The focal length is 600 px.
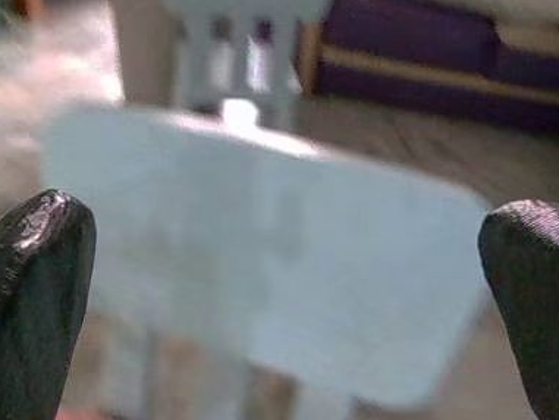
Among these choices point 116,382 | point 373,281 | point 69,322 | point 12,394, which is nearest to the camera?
point 12,394

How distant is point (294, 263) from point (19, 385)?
0.383 meters

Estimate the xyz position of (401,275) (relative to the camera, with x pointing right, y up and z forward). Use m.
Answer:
(0.085, -0.046, 0.433)

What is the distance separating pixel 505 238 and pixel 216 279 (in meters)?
0.387

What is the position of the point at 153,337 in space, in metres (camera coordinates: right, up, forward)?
(-0.112, -0.113, 0.533)

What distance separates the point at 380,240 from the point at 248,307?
12.1cm

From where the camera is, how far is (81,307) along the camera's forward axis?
3.90 inches

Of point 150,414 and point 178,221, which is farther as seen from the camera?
point 150,414

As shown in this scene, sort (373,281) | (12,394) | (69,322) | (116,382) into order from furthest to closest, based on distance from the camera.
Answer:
(116,382)
(373,281)
(69,322)
(12,394)

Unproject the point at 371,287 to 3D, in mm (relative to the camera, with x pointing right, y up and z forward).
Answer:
(66, -55, 442)

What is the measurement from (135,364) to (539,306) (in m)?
0.502

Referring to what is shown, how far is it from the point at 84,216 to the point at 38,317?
0.085 ft

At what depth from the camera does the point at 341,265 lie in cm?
44.2

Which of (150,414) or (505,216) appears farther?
(150,414)

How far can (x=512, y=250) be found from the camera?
9.7 centimetres

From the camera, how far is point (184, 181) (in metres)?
0.448

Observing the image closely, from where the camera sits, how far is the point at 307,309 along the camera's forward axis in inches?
18.22

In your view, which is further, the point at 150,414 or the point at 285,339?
the point at 150,414

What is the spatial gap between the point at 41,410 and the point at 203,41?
1.210 metres

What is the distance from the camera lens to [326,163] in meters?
0.417

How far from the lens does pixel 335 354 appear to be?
47.3 cm

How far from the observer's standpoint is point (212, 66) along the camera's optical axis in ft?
4.303

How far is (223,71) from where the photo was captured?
4.367ft
